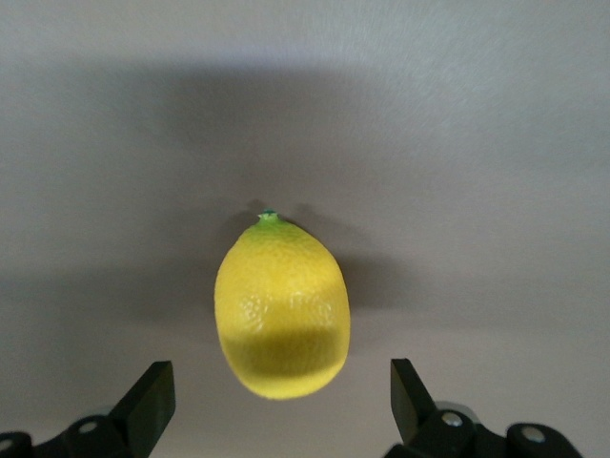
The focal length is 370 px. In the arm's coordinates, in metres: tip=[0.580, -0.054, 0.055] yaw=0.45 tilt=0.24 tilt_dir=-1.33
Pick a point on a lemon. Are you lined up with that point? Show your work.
Lemon: at (282, 320)
Where the gripper would land: (283, 364)
Error right in the picture ≈ 0.000 m
Error up in the picture ≈ 0.020 m
Picture right, in the arm's axes = (cos(yaw), sin(yaw)) = (cos(0.45), sin(0.45)) = (0.900, 0.435)
Picture up, in the arm's axes = (-sin(yaw), cos(yaw)) = (-0.435, 0.900)
Move = error right × picture right + error up × picture up = 0.000 × (0.900, 0.435) + 0.020 × (-0.435, 0.900) = (-0.009, 0.018) m
Goal = tip + move = (0.580, -0.054) + (-0.009, 0.018) = (0.571, -0.036) m
Length of the move = √((-0.009)² + 0.018²) = 0.02012 m
Lined up (within 0.02 m)? 0.02012 ≥ 0.02, so no
